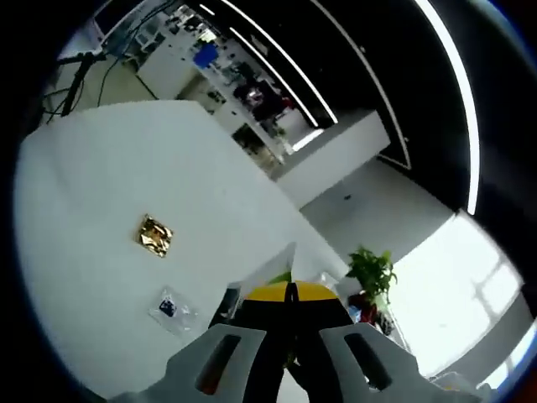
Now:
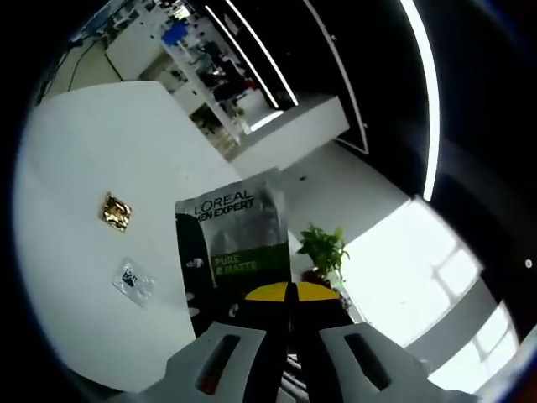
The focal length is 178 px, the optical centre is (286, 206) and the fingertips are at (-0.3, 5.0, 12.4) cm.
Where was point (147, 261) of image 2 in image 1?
[188, 289]
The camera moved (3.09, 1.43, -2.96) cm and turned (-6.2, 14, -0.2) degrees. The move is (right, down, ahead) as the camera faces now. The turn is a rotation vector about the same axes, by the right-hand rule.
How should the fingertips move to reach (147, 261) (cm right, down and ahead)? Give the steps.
Same point in image 1: (188, 289)
Lens distortion: too large to triangulate
Estimated depth ≈ 22.9 cm
Right of the camera ≈ -24.3 cm
Down from the camera ≈ 9.5 cm
From the fingertips = (right, down, depth) − fingertips = (-24.3, 9.5, 22.9) − (-0.3, 5.0, 12.4) = (-24.0, 4.5, 10.5) cm
Between the fingers? no
